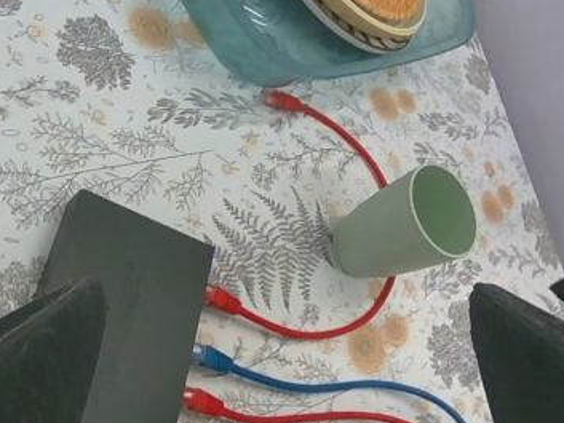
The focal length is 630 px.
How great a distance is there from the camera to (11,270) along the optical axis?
0.373m

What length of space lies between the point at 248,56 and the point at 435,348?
31.1 centimetres

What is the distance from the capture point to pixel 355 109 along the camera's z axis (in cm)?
62.4

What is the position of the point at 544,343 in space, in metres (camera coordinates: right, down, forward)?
(0.045, 0.023, 0.105)

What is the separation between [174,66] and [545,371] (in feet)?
1.456

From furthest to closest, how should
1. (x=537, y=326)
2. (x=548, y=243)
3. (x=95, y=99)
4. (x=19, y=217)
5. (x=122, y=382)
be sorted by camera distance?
(x=548, y=243) > (x=95, y=99) > (x=19, y=217) > (x=122, y=382) > (x=537, y=326)

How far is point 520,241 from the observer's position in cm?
72.8

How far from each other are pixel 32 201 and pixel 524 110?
0.669 metres

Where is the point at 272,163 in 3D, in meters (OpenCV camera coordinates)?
(-0.008, -0.040, 0.531)

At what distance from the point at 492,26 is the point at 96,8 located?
595 millimetres

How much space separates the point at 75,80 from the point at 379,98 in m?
0.327

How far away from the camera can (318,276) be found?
0.518 m

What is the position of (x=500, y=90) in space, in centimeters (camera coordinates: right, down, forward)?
(30.3, -16.8, 86.2)

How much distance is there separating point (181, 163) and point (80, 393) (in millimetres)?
349

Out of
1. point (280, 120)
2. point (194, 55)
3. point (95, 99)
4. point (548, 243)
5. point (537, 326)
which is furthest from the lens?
point (548, 243)

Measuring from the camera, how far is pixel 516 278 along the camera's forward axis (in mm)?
696

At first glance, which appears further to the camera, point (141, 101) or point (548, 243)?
point (548, 243)

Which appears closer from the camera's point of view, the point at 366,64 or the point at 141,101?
the point at 141,101

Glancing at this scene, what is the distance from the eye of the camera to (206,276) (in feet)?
1.389

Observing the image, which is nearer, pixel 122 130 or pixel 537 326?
pixel 537 326

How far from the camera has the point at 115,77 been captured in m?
0.466

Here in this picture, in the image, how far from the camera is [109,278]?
1.250ft

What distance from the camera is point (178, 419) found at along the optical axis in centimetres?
40.3
